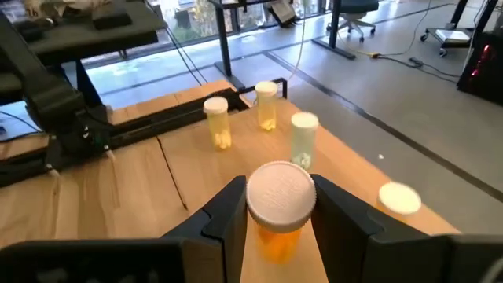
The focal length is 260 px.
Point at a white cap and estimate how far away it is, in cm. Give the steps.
Position in the image: (280, 185)
Endpoints: (280, 161), (280, 232)
Span in pixels = 232 − 161 = 71 px
Real span ≈ 2.7 cm
Distance from the camera = focal length × real span / span in pixels = 260 × 2.7 / 71 = 9.9 cm
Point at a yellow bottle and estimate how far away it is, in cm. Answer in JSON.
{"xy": [215, 103], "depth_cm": 28.8}
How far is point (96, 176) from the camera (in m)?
0.50
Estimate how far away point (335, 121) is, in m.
2.02
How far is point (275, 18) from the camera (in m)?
3.86
